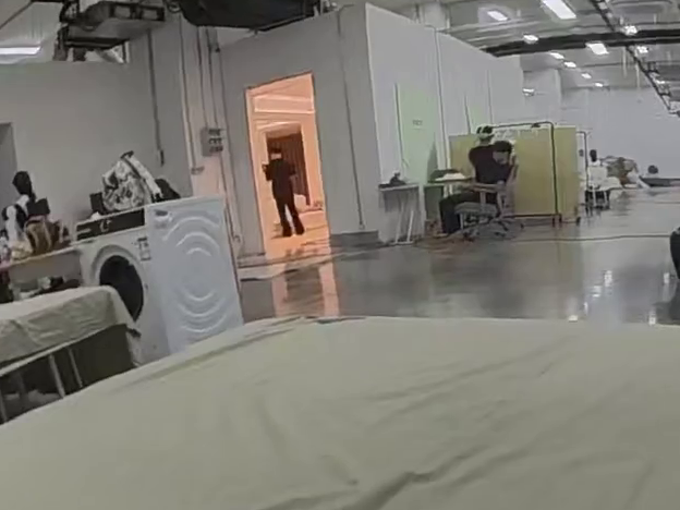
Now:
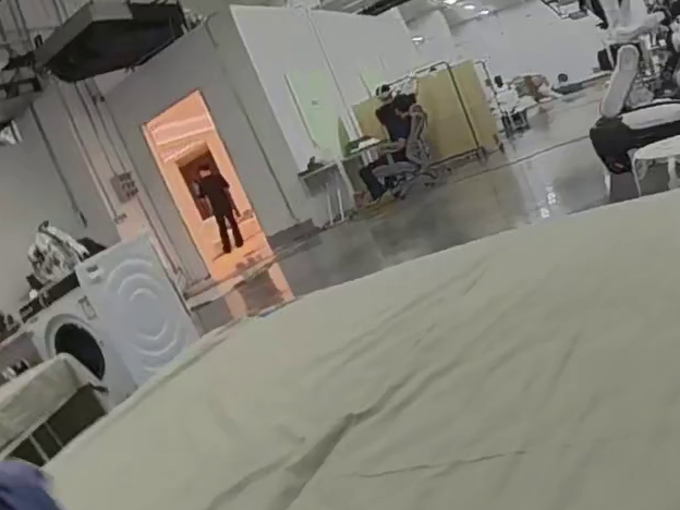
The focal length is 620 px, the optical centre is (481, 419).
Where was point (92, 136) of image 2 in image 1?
[196, 82]
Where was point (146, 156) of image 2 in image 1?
[241, 118]
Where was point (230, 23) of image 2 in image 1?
[360, 19]
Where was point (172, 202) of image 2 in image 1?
[251, 170]
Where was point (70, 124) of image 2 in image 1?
[179, 64]
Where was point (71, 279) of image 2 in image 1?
[137, 215]
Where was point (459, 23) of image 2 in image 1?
[572, 88]
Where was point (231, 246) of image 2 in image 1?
[290, 231]
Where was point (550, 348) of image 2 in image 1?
[625, 469]
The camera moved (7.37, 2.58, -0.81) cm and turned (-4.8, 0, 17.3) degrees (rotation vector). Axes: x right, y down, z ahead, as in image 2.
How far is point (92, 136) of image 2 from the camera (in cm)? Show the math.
In image 1: (196, 82)
Lens distortion: too large to triangulate
Estimated depth ~ 654.4 cm
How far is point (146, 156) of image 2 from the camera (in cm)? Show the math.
In image 1: (241, 118)
Lens distortion: too large to triangulate
Estimated depth ~ 705.3 cm
